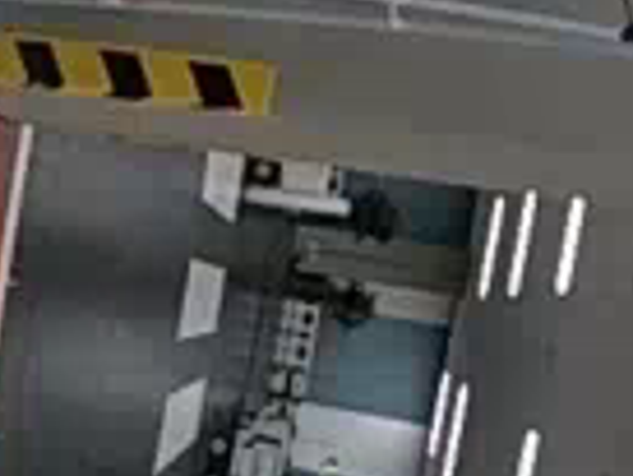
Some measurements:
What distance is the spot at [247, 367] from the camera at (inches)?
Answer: Approximately 434.7 inches.
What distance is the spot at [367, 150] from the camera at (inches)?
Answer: Approximately 95.6 inches.
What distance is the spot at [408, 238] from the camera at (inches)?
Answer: Approximately 559.1 inches.
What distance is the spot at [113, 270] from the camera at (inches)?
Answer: Approximately 176.2 inches.
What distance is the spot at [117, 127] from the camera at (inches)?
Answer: Approximately 97.7 inches.
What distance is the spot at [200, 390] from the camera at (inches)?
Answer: Approximately 311.4 inches.
